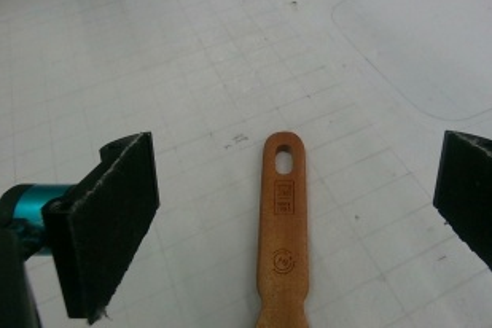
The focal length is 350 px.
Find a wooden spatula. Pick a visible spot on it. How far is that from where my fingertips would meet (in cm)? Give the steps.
Where the fingertips would meet: pixel (286, 156), depth ≈ 11.2 cm
Wooden spatula: pixel (284, 246), depth ≈ 16.8 cm
Ahead = object depth - fingertip depth = 16.8 - 11.2 = 5.6 cm
Right of the fingertips ≈ 0.3 cm
Down from the fingertips ≈ 4.7 cm
Straight-line distance = √(ahead² + right² + down²) = √(5.6² + 0.3² + 4.7²) = 7.3 cm
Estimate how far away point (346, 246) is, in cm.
17.6
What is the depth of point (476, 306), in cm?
15.8
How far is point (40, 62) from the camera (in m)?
0.27
